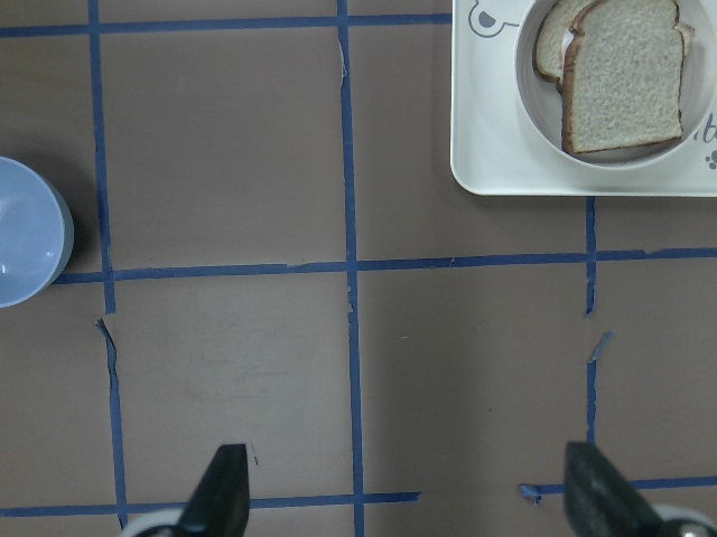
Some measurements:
Operator: What's the along-axis gap between the gripper tips and the plate near (536, 113)? In centimeters, please. Round it.
Robot: 38
Operator: Find how much the plate near (536, 113) is above or below the end effector axis, per the wrist camera. In centimeters, please. Round it. Positive means down.
Robot: -17
Operator: Give the horizontal offset in the image from the fingertips to the plate near (536, 113). In centimeters, please. Round it. Count right as positive.
Robot: 16
